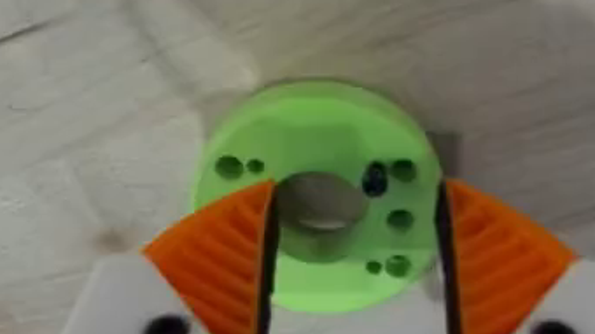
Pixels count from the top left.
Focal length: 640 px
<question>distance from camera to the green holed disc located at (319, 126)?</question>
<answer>It's about 20.4 cm away.</answer>
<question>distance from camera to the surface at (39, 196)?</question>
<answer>It's about 25.3 cm away.</answer>
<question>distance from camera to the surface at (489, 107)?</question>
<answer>It's about 21.5 cm away.</answer>
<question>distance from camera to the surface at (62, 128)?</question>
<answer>It's about 23.8 cm away.</answer>
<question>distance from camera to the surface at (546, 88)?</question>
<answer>It's about 21.0 cm away.</answer>
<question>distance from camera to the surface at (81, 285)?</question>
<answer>It's about 27.3 cm away.</answer>
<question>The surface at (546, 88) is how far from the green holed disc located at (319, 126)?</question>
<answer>I'd say 7.8 cm.</answer>
